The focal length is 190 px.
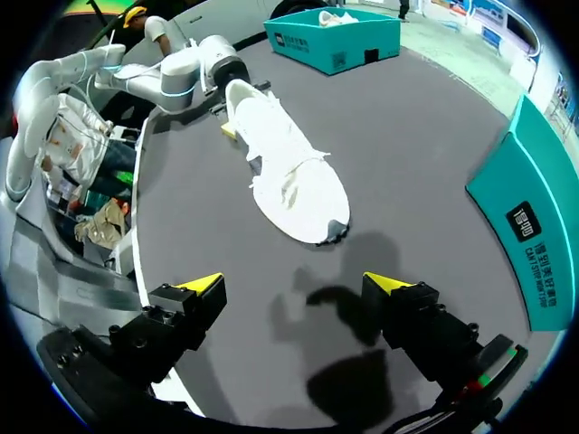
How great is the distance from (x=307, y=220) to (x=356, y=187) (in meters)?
0.104

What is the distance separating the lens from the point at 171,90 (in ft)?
1.137

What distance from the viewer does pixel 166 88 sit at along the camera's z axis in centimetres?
33.4

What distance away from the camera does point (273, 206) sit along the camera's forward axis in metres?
0.236

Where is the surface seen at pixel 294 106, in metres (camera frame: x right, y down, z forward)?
(0.001, -0.220, 0.373)

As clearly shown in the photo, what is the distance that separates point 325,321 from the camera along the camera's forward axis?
20.9 cm

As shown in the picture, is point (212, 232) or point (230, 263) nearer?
point (230, 263)

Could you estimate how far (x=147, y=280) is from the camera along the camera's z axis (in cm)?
30.3

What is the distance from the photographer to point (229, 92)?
0.262 m

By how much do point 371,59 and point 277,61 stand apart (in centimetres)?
31.0

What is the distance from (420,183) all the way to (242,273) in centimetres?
29.6

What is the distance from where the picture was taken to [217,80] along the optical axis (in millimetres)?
285

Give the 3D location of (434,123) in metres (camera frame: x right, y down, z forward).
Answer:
(0.277, -0.167, 0.275)

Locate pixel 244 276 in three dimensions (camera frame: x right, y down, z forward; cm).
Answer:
(-7.1, 9.8, 25.8)

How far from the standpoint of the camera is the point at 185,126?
0.473 meters

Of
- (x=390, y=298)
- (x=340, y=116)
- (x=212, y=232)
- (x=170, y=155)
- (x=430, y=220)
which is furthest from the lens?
(x=170, y=155)

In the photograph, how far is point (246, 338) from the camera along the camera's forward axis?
0.725 ft

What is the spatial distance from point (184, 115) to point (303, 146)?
1.727ft

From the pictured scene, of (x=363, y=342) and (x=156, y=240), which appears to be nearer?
(x=363, y=342)

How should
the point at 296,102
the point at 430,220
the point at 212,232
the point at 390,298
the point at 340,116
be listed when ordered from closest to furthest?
the point at 390,298
the point at 430,220
the point at 212,232
the point at 340,116
the point at 296,102

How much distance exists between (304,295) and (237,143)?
12.22 inches

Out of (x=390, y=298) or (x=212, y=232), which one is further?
(x=212, y=232)

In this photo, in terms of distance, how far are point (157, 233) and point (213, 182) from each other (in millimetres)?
178
